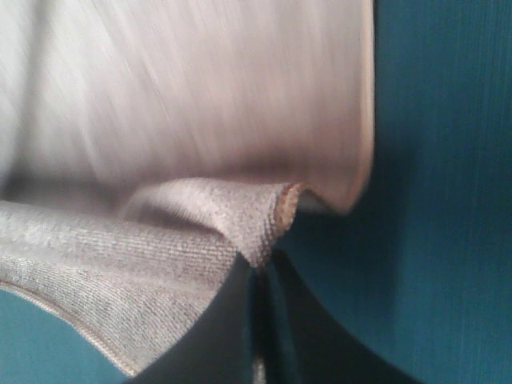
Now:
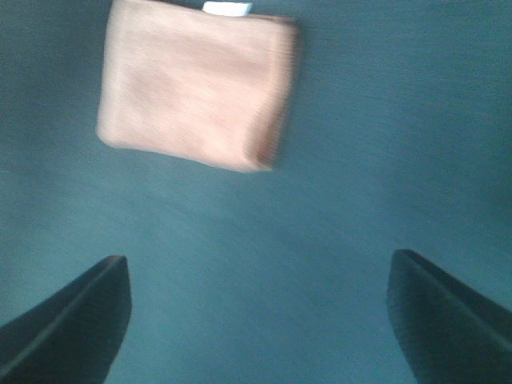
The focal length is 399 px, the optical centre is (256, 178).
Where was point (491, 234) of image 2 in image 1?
out of view
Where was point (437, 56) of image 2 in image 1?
out of view
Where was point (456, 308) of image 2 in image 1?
on the gripper
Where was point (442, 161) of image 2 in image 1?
out of view
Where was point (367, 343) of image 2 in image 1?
out of view
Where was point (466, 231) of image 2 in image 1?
out of view
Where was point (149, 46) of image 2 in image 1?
out of view
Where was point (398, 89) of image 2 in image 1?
out of view
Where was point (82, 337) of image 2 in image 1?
on the gripper
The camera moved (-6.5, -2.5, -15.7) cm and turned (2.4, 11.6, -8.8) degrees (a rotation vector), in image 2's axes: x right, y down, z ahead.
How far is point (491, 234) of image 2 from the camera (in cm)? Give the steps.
Same point in image 1: out of view, so can't triangulate
Depth by eye ≈ 31.3 cm
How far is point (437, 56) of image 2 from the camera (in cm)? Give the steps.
Same point in image 1: out of view, so can't triangulate
Depth by eye ≈ 31.6 cm
